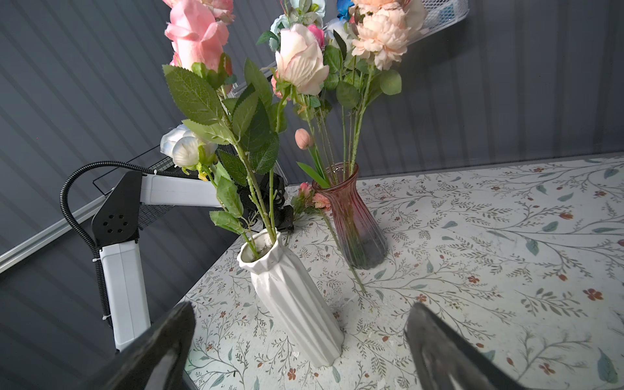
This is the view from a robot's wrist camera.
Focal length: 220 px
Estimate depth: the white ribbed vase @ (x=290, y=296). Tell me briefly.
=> Approximately 30.7cm.
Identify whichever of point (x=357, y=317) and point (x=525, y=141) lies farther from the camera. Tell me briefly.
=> I'd go with point (x=525, y=141).
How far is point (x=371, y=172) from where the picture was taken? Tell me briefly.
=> 82.8cm or so.
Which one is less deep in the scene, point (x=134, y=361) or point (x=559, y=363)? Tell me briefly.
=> Should be point (x=134, y=361).
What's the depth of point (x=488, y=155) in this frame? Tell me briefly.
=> Maybe 58.8cm.
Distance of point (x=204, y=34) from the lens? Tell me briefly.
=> 18.4cm from the camera.
